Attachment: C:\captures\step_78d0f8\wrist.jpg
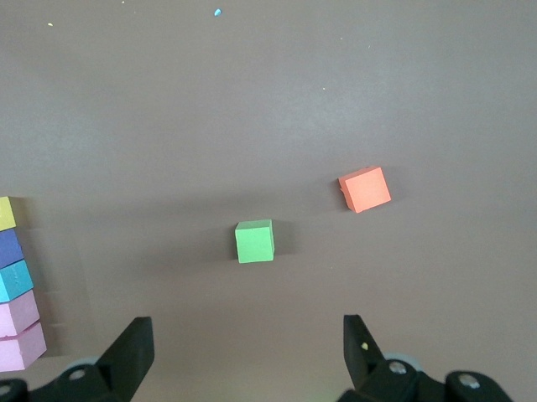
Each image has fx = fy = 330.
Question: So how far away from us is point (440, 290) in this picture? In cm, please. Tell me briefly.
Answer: Maybe 61.8 cm.

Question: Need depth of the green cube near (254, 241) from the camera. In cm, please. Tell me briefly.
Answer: The depth is 55.0 cm.

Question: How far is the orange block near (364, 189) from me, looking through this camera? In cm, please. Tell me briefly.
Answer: About 53.1 cm from the camera.

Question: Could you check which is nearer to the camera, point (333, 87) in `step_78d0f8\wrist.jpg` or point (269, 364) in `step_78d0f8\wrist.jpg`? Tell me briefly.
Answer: Point (333, 87) in `step_78d0f8\wrist.jpg` is the nearer one.

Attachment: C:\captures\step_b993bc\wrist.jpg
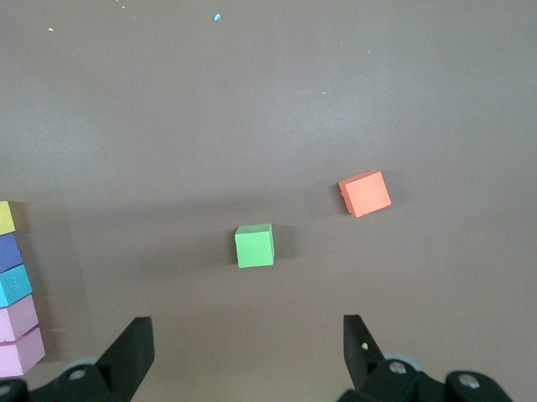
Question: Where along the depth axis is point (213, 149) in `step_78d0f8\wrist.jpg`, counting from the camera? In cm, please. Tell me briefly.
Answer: I'd say 58.5 cm.

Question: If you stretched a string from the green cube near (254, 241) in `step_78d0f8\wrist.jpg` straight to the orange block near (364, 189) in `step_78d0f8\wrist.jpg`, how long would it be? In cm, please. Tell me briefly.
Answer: It comes to 20.4 cm.

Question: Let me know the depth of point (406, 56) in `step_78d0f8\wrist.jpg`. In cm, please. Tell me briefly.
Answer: 55.2 cm or so.

